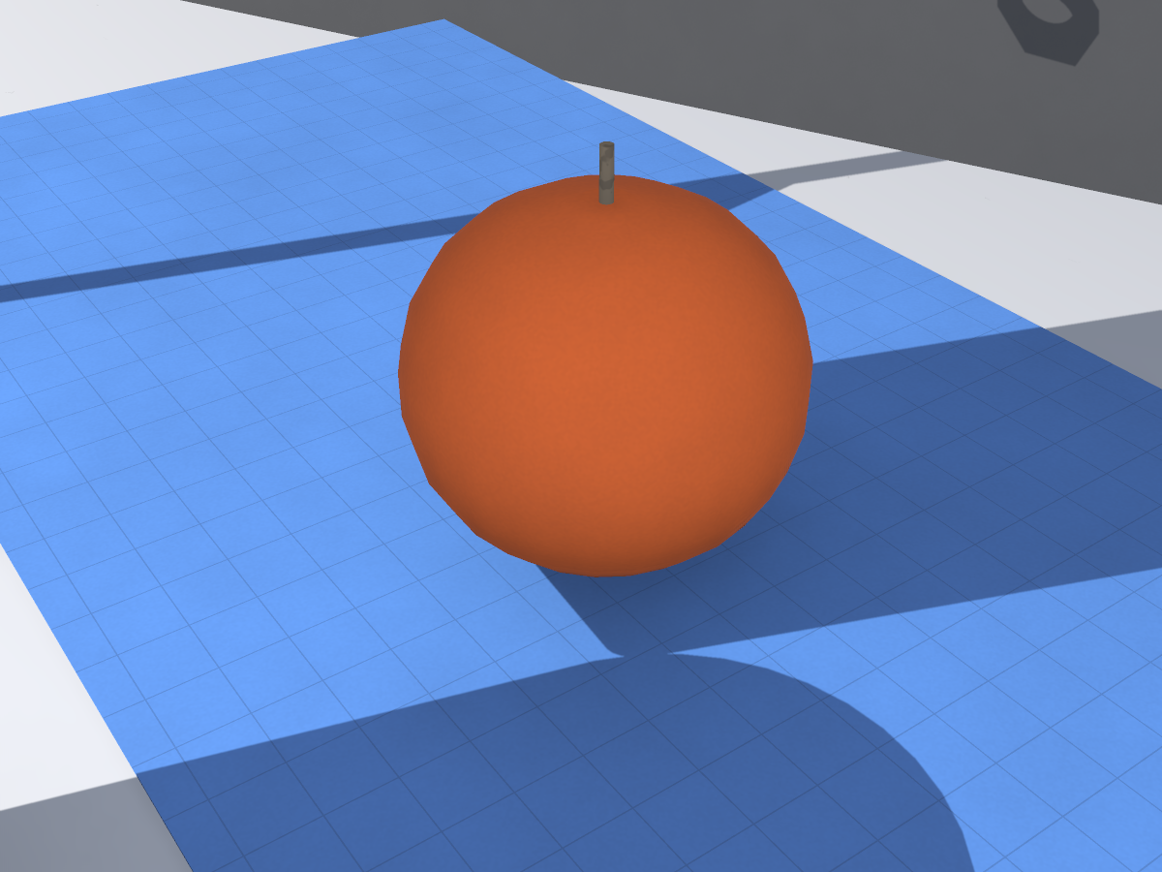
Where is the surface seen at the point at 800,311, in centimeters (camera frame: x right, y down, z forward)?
(3.8, -2.2, 24.4)

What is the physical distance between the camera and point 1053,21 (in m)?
0.647

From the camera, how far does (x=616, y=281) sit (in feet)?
0.729

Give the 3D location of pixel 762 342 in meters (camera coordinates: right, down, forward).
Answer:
(0.030, -0.015, 0.229)

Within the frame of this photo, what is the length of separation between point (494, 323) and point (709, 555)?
0.230 ft

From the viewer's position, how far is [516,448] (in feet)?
0.735

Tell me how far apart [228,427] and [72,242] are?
0.106m

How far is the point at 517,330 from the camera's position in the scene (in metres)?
0.222

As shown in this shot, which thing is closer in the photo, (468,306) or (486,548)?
(468,306)

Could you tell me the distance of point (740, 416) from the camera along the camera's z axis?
8.91 inches

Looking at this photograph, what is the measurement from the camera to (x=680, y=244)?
228mm

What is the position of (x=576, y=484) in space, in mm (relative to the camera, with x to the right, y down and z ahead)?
(-1, 8, 224)

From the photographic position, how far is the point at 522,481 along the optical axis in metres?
0.226

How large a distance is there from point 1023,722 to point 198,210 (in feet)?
0.863

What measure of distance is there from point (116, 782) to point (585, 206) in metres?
0.119

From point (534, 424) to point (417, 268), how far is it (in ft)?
0.493

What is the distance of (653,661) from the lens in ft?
0.798

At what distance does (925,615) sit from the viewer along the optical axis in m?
0.253

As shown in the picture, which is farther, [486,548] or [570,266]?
[486,548]

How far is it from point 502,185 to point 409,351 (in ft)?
0.565
